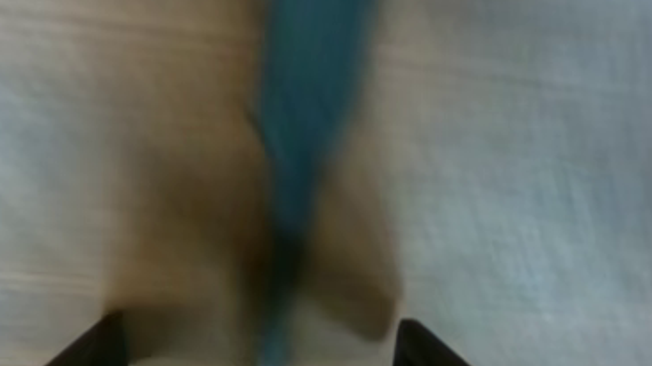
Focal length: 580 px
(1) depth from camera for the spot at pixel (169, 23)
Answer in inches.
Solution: 2.6
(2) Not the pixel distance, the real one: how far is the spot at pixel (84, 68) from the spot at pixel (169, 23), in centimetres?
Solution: 1.2
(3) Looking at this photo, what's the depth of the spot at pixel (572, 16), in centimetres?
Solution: 7.5
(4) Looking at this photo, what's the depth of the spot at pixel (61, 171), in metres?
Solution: 0.075
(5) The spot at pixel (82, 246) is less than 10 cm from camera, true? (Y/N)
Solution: Y.
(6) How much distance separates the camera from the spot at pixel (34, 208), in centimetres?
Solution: 7.8
